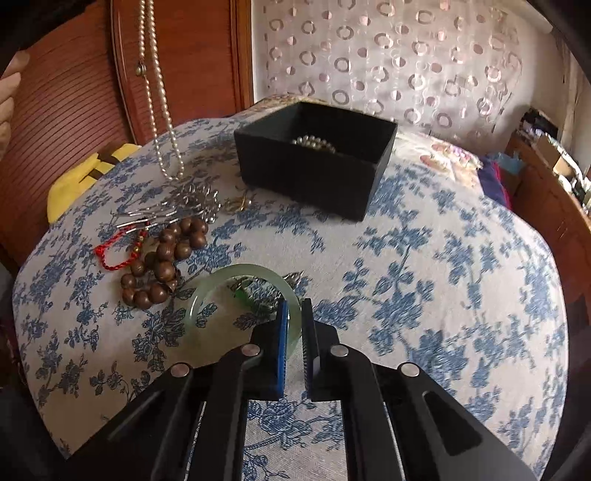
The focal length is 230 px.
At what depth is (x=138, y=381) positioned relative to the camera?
0.332ft

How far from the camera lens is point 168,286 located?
131 millimetres

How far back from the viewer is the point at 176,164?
0.254 m

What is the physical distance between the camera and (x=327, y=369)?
71 millimetres

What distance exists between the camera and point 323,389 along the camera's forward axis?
6.5cm

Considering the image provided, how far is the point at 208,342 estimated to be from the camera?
0.405 ft

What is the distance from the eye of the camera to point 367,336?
126mm

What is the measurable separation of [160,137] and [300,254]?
1.199 ft

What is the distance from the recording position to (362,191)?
0.160 meters

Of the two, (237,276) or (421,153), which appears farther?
(421,153)

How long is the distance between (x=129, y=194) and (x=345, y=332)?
0.275m

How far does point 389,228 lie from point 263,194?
4.64 inches

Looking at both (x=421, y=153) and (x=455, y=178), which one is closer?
(x=455, y=178)

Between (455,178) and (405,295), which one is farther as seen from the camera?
(455,178)

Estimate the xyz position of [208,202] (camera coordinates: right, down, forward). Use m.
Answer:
(-0.081, -0.045, 0.202)

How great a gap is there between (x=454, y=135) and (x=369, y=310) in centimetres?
210.3

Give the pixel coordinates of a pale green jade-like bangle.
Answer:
(240, 292)

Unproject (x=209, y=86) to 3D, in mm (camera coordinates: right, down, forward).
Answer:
(-433, -834, 886)

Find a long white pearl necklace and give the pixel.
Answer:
(163, 110)
